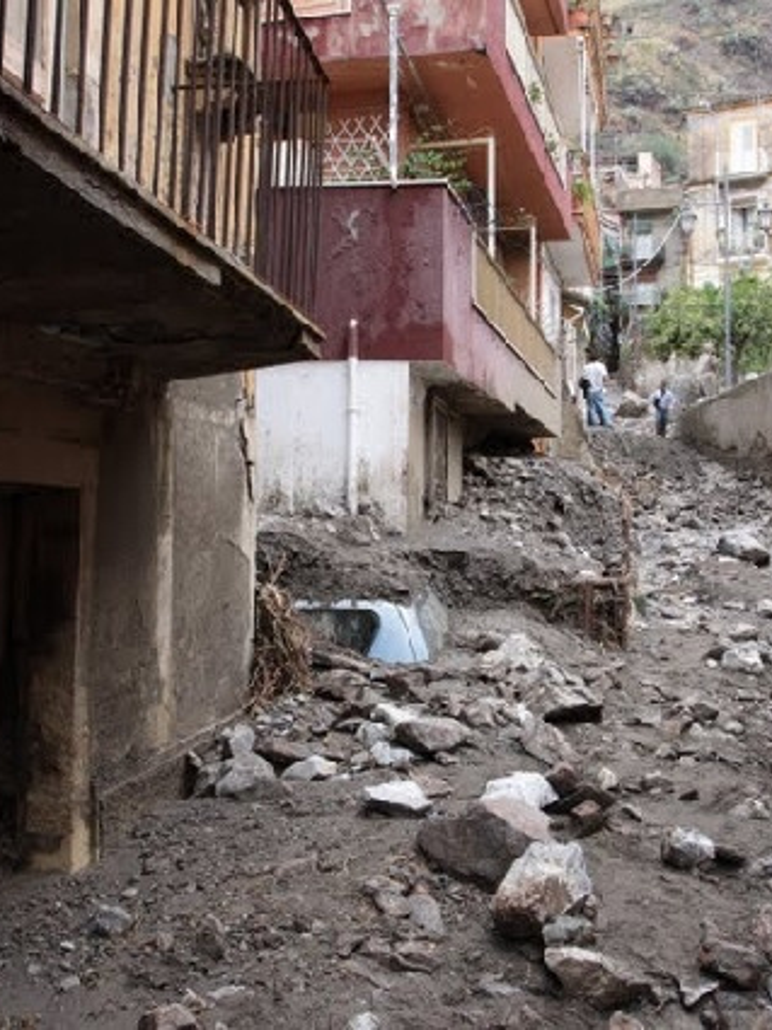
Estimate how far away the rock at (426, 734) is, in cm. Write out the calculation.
Endpoints: (393, 732), (469, 740)
Physical size ~ 40.7 cm
Size in the image = sqrt((469 - 393)**2 + (740 - 732)**2) = 76 px
Focal length ~ 1170 px
Distance from the camera = focal length * physical size / size in the image = 1170 * 40.7 / 76 = 626.6 cm
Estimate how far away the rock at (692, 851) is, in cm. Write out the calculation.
Endpoints: (660, 848), (717, 848)
Physical size ~ 25.0 cm
Size in the image = 717 - 660 = 57 px
Distance from the camera = focal length * physical size / size in the image = 1170 * 25.0 / 57 = 513.2 cm
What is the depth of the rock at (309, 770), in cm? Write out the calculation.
Endpoints: (280, 774), (338, 770)
Physical size ~ 28.9 cm
Size in the image = sqrt((338 - 280)**2 + (774 - 770)**2) = 58 px
Distance from the camera = focal length * physical size / size in the image = 1170 * 28.9 / 58 = 583.0 cm
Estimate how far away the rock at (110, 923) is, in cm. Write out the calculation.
Endpoints: (88, 921), (134, 921)
Physical size ~ 17.4 cm
Size in the image = 134 - 88 = 46 px
Distance from the camera = focal length * physical size / size in the image = 1170 * 17.4 / 46 = 442.6 cm
